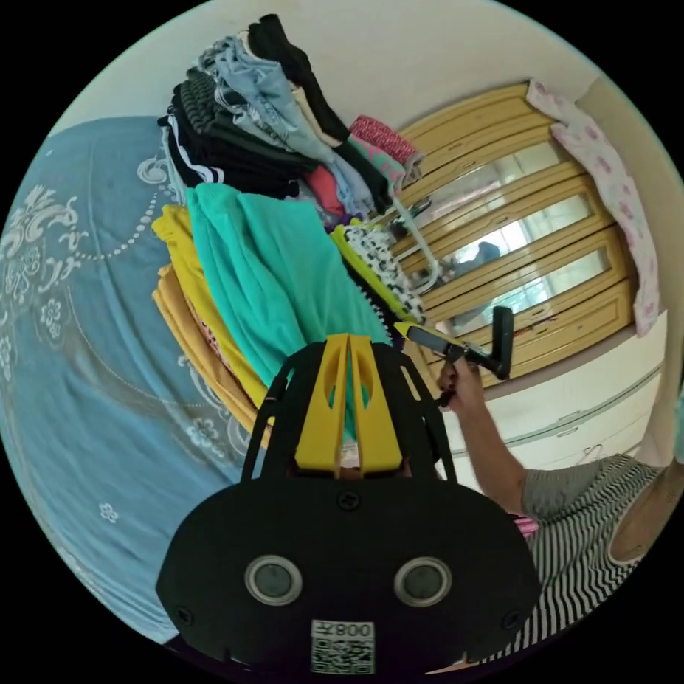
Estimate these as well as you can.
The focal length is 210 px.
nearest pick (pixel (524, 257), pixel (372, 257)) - Pixel (372, 257).
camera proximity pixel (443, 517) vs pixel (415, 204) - Pixel (443, 517).
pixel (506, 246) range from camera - 109.1cm.
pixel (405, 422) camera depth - 7.3cm.
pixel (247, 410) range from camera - 28.4cm.
